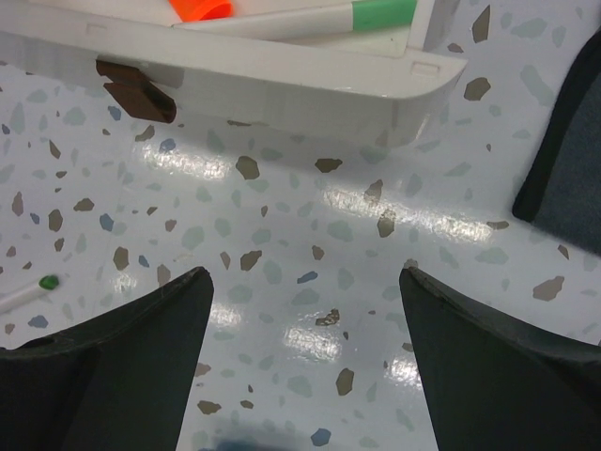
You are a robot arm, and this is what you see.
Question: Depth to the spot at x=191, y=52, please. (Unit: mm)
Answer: 132 mm

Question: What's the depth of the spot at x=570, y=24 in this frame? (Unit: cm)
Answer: 24.7 cm

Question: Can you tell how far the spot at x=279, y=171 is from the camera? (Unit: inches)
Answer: 11.0 in

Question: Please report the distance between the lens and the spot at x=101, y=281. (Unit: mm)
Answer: 305 mm

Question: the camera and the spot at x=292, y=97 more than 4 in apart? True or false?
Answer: True

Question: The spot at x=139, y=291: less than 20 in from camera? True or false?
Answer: True

